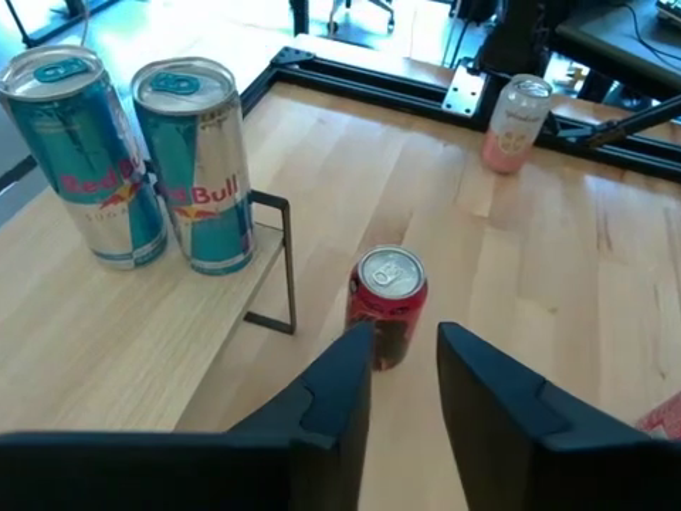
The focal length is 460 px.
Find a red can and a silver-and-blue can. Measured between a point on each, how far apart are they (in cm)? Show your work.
Red can: pixel (389, 286), depth ~ 36.2 cm
Silver-and-blue can: pixel (54, 90), depth ~ 22.2 cm
Gap in the image plane ~ 20.1 cm
Depth gap = 36.2 - 22.2 = 14.0 cm
Distance = sqrt(gap in the image plane**2 + depth gap**2) = sqrt(20.1**2 + 14.0**2) = 24.5 cm
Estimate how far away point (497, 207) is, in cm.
61.3
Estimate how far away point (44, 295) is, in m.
0.30
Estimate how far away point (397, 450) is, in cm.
40.3
